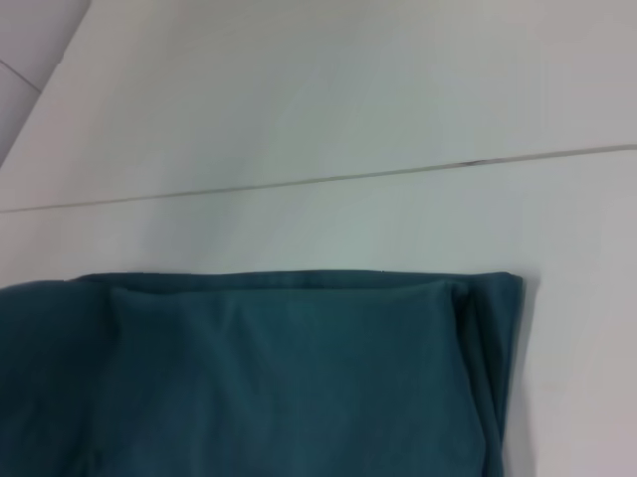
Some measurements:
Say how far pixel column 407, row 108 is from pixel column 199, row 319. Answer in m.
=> 0.231 m.
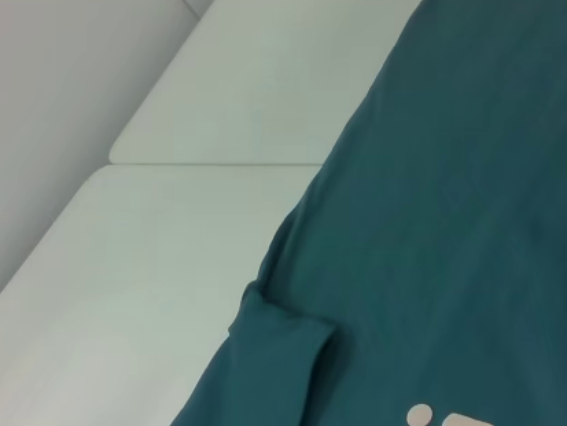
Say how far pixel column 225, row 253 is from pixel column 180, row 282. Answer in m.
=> 0.045 m.
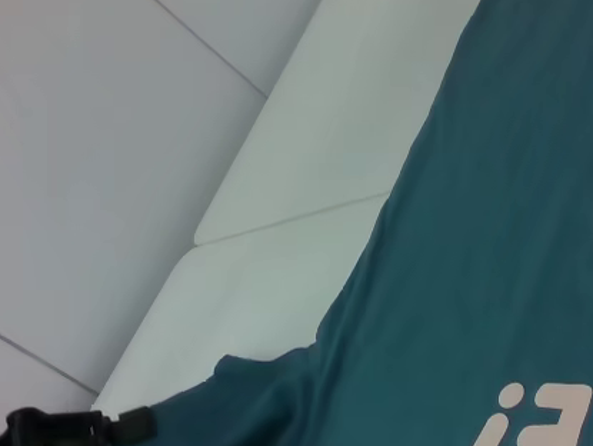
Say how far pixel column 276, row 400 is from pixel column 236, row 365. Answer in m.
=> 0.075 m.
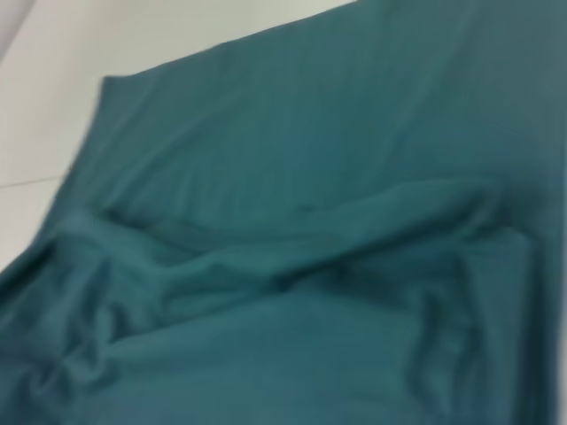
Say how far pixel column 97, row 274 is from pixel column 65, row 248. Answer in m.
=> 0.073 m.
